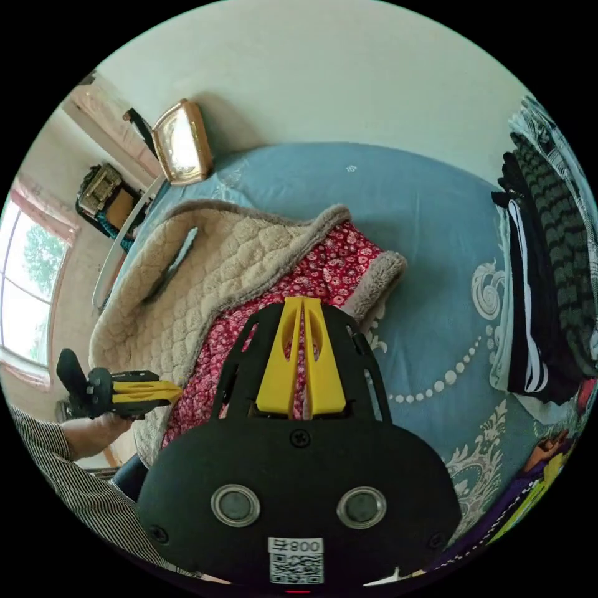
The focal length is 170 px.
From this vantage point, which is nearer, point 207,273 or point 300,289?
point 300,289

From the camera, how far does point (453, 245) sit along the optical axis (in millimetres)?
224

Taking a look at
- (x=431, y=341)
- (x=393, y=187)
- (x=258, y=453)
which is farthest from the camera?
(x=393, y=187)

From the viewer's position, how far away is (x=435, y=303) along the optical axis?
0.218m

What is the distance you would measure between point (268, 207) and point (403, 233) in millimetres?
290

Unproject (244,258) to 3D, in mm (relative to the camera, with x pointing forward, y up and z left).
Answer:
(315, 86, 109)

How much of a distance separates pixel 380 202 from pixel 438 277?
17.7cm

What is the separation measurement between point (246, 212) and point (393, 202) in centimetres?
29.7

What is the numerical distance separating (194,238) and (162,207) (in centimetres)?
51.2

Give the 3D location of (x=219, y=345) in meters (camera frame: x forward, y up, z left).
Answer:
(0.270, -0.070, 0.138)

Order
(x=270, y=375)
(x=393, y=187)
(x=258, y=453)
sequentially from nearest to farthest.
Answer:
1. (x=258, y=453)
2. (x=270, y=375)
3. (x=393, y=187)

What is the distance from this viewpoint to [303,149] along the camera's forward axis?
1.295ft

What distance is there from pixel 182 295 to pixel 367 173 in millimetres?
509

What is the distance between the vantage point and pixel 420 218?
25.3 cm

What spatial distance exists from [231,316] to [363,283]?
0.695ft

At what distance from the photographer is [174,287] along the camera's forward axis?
1.223 feet

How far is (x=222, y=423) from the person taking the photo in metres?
0.046

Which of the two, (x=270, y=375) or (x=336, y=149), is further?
(x=336, y=149)

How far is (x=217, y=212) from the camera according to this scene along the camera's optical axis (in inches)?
12.83

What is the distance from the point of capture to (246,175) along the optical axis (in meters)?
0.436

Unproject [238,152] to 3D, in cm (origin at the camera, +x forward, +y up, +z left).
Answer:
(50.6, 58.9, 24.6)

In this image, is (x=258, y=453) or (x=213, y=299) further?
(x=213, y=299)

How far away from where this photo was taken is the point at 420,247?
24.3 cm
